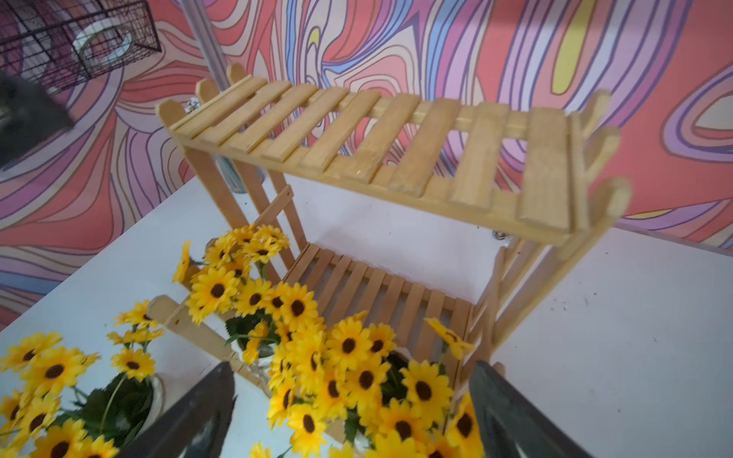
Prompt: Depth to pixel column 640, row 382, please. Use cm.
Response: approximately 30.6cm

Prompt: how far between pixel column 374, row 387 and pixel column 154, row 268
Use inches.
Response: approximately 19.9in

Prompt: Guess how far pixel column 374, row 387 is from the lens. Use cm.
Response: approximately 18.0cm

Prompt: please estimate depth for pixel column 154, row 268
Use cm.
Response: approximately 49.1cm

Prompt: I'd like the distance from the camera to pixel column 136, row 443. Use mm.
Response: approximately 60mm

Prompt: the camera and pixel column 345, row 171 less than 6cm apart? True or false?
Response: false

